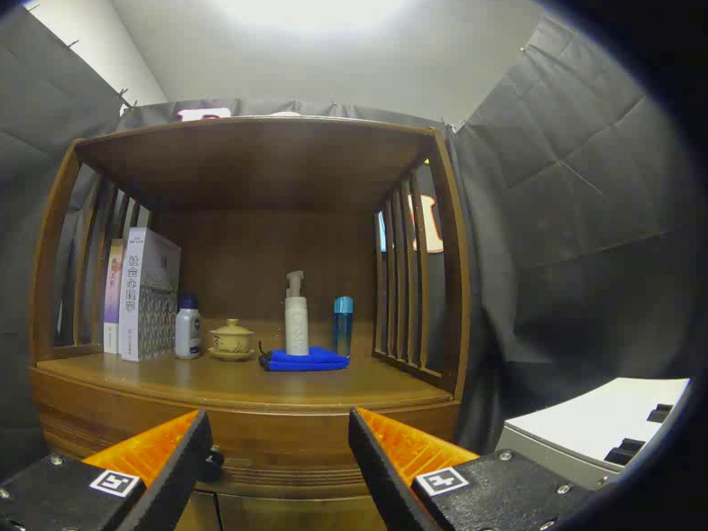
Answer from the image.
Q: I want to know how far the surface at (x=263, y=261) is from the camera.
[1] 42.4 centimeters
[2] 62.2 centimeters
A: 2
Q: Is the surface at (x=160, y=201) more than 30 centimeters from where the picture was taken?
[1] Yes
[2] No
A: 1
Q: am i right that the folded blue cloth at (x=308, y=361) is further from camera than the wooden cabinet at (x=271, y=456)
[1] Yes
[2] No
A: 1
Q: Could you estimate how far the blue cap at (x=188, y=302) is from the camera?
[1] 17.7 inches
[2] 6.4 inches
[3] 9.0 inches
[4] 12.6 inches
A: 1
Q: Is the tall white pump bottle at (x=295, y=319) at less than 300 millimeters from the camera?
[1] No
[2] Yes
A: 1
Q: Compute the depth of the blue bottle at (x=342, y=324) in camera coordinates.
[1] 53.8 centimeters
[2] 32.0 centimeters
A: 1
